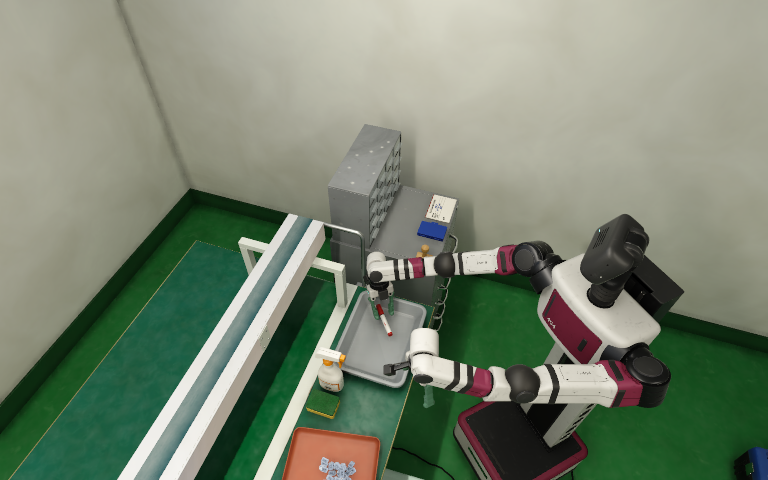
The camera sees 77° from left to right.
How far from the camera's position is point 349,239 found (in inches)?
76.15

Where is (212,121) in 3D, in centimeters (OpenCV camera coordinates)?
(-93.9, -64.9, 263.6)

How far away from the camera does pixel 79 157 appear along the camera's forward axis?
2.273 metres

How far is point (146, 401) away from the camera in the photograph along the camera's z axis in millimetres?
1567

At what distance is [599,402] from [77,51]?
2.431m

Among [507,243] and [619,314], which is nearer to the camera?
[619,314]

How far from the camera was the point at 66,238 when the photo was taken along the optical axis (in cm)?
231.7

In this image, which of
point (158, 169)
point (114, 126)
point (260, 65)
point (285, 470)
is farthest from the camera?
point (158, 169)

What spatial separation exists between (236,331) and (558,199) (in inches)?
63.02

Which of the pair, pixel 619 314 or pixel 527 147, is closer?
pixel 619 314

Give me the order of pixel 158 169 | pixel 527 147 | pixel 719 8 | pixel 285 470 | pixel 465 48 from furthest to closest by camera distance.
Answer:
pixel 158 169, pixel 527 147, pixel 465 48, pixel 719 8, pixel 285 470

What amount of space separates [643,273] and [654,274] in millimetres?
28

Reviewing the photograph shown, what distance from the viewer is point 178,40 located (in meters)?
2.310

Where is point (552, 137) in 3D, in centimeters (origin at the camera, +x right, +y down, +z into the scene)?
(71.7, -43.6, 205.0)

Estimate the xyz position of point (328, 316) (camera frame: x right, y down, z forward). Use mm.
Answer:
(-206, 285, 1792)

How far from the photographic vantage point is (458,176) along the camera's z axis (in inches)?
93.14

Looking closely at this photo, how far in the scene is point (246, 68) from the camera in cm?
230.1

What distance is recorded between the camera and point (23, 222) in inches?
81.95

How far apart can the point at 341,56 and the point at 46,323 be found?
1894 mm

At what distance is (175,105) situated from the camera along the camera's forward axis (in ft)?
8.653

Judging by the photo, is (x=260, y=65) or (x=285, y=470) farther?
(x=260, y=65)

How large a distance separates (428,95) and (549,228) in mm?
917

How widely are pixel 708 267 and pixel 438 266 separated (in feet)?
5.095
